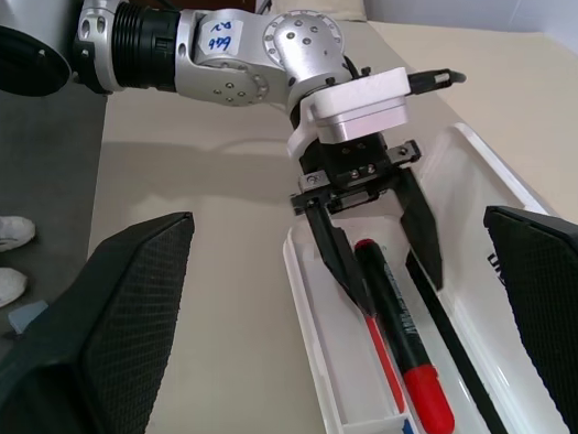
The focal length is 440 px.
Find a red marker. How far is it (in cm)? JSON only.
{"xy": [420, 375], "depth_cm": 24.2}
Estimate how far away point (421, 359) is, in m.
0.25
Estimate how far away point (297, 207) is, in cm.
28.4
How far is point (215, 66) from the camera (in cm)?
29.4
